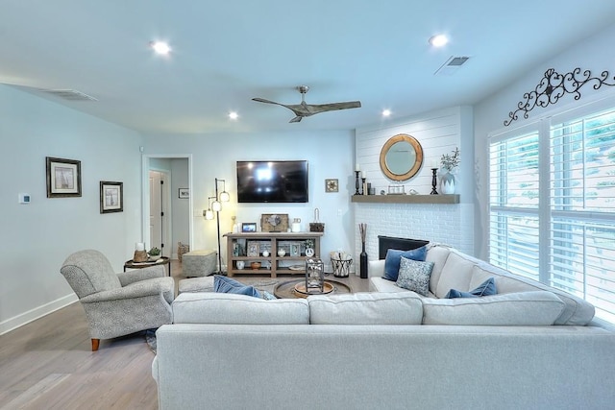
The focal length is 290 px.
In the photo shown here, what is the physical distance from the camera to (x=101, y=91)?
11.0 feet

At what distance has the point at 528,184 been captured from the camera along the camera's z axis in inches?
120

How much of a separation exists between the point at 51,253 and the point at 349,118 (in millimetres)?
4474

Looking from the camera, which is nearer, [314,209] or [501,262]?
[501,262]

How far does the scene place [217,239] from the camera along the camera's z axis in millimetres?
5629

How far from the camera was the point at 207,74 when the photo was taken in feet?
9.59

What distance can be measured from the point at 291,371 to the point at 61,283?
396cm

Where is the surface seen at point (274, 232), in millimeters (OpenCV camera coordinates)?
(-603, 507, 5367)

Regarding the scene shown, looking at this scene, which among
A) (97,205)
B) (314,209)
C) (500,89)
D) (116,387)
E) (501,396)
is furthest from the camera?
(314,209)

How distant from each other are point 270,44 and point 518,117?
108 inches

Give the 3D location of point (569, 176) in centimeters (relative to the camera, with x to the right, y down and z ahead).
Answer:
(228, -25, 256)

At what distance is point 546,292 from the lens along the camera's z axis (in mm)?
1592

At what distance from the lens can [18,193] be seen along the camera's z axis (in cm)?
333

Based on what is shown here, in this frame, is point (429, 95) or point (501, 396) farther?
point (429, 95)

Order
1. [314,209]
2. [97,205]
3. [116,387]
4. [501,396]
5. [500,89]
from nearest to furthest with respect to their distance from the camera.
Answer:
[501,396]
[116,387]
[500,89]
[97,205]
[314,209]

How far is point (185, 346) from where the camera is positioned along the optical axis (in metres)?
1.48

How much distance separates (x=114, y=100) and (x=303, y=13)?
2.90 m

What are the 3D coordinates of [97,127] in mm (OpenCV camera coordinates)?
(-3198, -1186, 4492)

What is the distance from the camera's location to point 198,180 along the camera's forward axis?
18.5ft

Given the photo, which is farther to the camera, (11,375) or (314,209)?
(314,209)

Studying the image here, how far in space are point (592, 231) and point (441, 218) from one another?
79.9 inches

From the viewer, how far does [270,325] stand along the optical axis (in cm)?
154

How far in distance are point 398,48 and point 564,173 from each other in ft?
6.03
